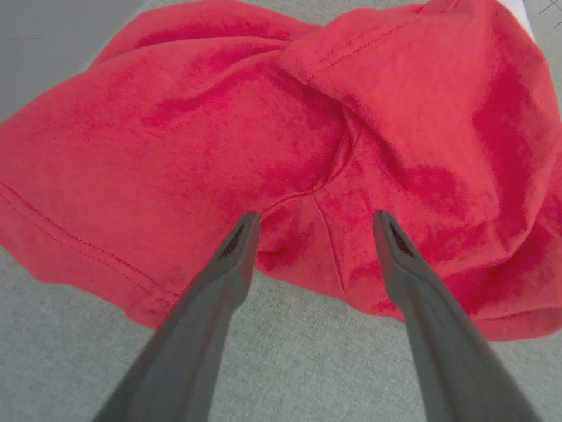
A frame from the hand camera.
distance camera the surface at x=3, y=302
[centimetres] about 12.7cm
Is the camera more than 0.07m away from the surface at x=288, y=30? yes
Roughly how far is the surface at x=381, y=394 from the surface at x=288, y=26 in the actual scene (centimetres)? about 19.7cm
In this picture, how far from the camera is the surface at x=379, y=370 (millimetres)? about 142mm
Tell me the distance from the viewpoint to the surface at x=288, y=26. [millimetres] about 153mm
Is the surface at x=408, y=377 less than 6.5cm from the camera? no
